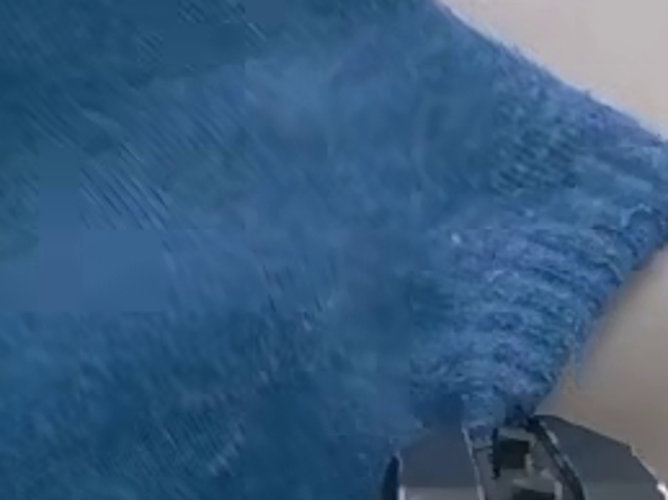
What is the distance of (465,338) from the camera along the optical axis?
0.105 metres

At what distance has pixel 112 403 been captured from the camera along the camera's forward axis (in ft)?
0.344

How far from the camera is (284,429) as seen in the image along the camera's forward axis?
0.103 meters

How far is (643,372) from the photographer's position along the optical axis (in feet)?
0.366

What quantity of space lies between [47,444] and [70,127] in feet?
0.162

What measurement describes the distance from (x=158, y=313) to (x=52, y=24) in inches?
2.15

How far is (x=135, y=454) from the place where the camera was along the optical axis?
10.2 cm

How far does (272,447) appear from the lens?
10.2cm

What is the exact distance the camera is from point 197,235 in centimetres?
12.0

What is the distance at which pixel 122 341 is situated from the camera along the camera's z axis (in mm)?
109

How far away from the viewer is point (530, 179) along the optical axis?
12.0 cm

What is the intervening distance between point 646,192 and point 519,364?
1.21 inches

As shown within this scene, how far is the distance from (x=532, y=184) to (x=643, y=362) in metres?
0.024

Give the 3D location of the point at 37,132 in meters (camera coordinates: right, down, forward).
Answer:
(-0.039, -0.015, 0.138)

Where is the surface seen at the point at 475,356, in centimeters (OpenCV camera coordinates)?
(1.5, 1.1, 10.3)

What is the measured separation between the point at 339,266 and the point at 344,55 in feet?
0.114

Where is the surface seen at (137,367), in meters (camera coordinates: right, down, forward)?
(-0.020, 0.012, 0.107)
